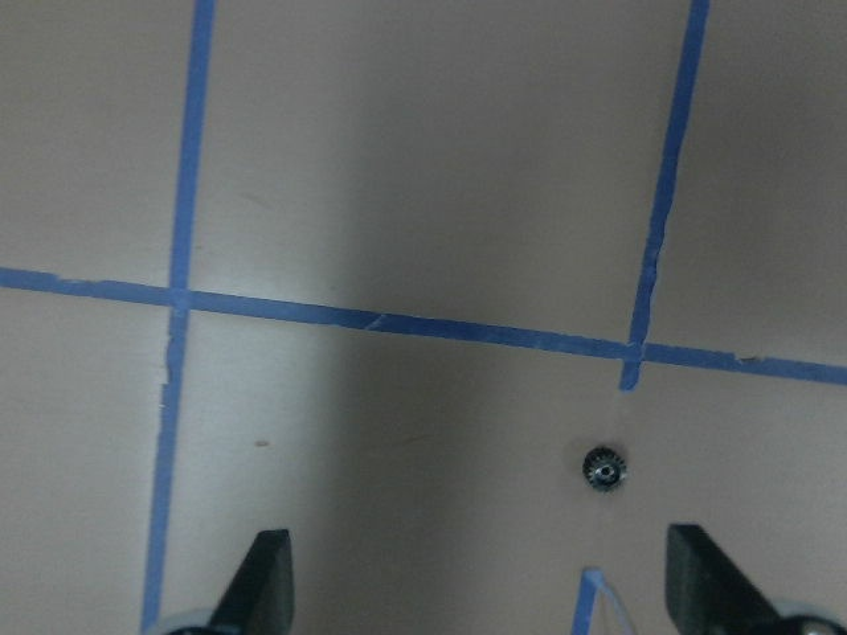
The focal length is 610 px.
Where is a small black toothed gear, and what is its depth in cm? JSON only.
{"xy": [604, 468], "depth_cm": 33.4}
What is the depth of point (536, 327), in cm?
32.6
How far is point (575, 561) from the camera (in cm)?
34.3
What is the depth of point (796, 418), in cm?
33.5
